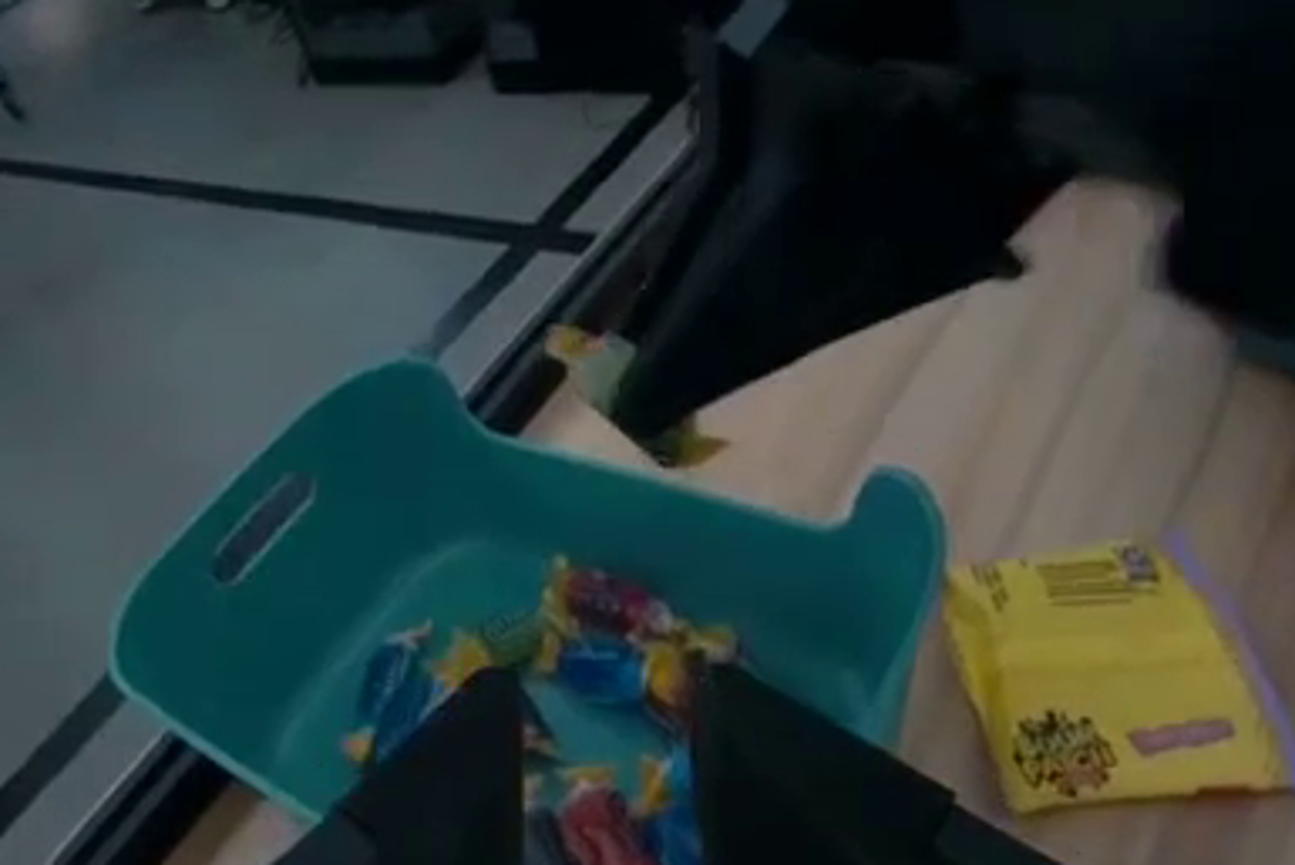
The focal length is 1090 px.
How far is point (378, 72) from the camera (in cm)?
284.1
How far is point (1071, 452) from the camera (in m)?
0.352
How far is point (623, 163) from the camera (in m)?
2.231
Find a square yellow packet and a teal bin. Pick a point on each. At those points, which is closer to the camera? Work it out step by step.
Square yellow packet: pixel (1125, 698), depth ≈ 28.1 cm
Teal bin: pixel (391, 523), depth ≈ 37.8 cm
Compare the depths: 28.1 < 37.8
Answer: square yellow packet
